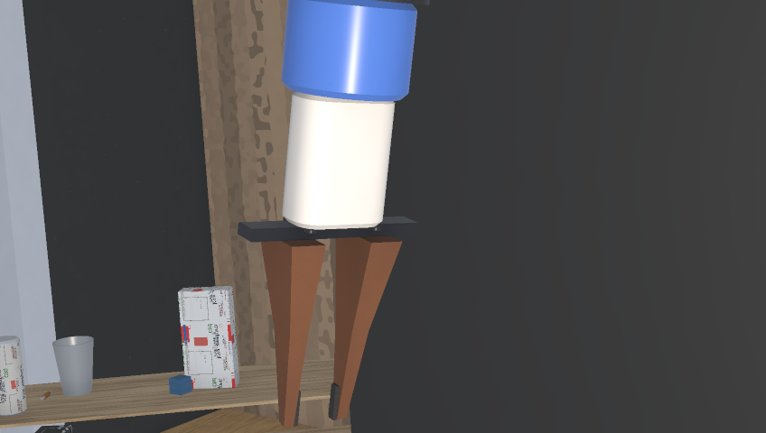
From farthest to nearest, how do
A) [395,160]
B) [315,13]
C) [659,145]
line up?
[395,160]
[659,145]
[315,13]

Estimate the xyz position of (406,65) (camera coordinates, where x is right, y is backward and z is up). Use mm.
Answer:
(10, -470, 66)

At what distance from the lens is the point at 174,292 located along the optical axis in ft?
12.97

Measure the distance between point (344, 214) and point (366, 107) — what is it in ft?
0.16

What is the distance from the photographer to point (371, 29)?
1.482ft

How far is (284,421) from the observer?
1.659 feet

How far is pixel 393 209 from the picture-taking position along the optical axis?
61.8 cm

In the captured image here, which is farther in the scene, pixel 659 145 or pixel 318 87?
pixel 659 145

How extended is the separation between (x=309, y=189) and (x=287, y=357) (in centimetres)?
8.0

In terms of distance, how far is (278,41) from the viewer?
3.73 metres

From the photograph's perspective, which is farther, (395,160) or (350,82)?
(395,160)

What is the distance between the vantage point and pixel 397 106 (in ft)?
1.99

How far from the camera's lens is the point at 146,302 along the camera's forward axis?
12.636ft

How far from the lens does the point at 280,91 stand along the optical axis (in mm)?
3760

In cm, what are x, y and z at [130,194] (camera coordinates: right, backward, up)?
(-88.1, -377.5, 7.7)

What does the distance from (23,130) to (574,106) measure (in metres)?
2.87

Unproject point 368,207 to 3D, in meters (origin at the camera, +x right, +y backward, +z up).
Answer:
(-0.006, -0.488, 0.004)

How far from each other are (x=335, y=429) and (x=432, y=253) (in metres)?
1.59

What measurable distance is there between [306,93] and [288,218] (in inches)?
2.29

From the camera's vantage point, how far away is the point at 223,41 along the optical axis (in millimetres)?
3897

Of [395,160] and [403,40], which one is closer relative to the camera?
[403,40]

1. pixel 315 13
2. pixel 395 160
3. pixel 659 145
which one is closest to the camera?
pixel 315 13

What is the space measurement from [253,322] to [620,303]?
3.52 meters
